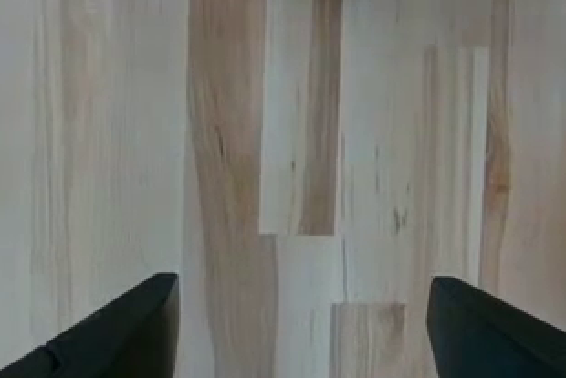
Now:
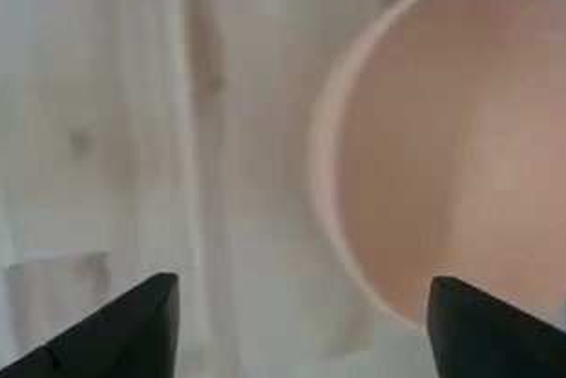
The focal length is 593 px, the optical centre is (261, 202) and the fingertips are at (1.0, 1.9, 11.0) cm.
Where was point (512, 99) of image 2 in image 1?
out of view
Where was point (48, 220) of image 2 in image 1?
[367, 274]
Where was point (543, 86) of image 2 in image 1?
out of view
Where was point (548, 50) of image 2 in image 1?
out of view
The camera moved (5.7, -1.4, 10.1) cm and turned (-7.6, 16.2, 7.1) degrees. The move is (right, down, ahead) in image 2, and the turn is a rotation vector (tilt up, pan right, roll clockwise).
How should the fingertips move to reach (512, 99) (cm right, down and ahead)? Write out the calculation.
Same point in image 1: out of view, so can't triangulate
Estimated depth ~ 30.2 cm
Right of the camera = (x - centre x) * depth / focal length = (512 - 261) * 30.2 / 593 = 12.8 cm
Down from the camera = (y - centre y) * depth / focal length = (99 - 202) * 30.2 / 593 = -5.2 cm
From the fingertips = (right, down, depth) - fingertips = (12.8, -5.2, 30.2) - (1.0, 1.9, 11.0) = (11.8, -7.1, 19.2) cm
Between the fingers? no
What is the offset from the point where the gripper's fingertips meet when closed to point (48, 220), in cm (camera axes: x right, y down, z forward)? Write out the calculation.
Same point in image 1: (367, 274)
Lens distortion: small
Without the rotation = (367, 274) rotated by (7.6, -16.2, -7.1) degrees = (201, 191)
Shift in x = 201 - 48 = 153 px
Pixels from centre = 201 - 261 = -60 px
Depth = (focal length * move right - pixels from centre * move ahead) / shift = (593 * 5.7 - (-60) * 10.1) / 153 = (3380.1 - (-606)) / 153 = 3986.1 / 153 = 26.1 cm
Right of the camera = (x - centre x) * depth / focal length = (48 - 261) * 26.1 / 593 = -9.4 cm
Down from the camera = (y - centre y) * depth / focal length = (220 - 202) * 26.1 / 593 = 0.8 cm
From the fingertips = (right, down, depth) - fingertips = (-9.4, 0.8, 26.1) - (1.0, 1.9, 11.0) = (-10.4, -1.1, 15.1) cm
Between the fingers? no
